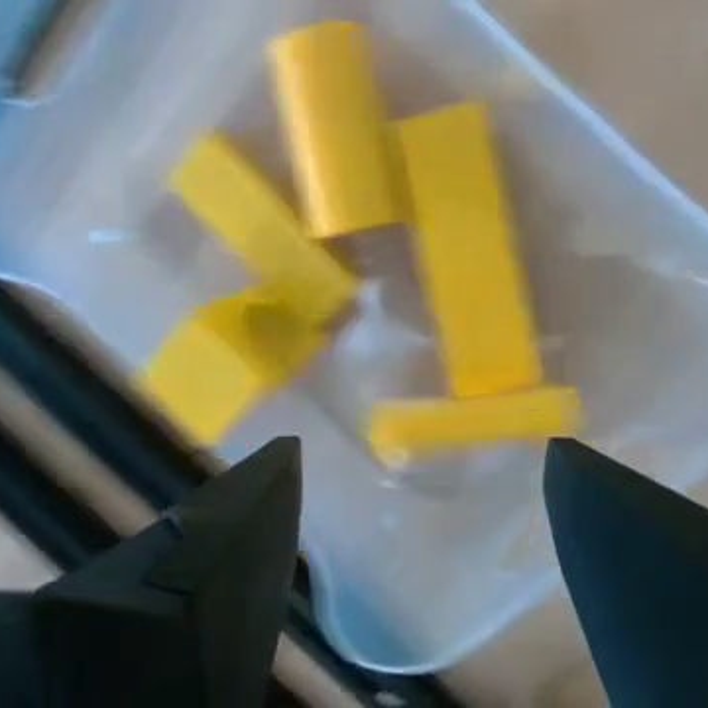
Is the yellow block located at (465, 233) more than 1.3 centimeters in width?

Yes.

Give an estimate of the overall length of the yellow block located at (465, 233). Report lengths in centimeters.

9.0 centimeters or so.

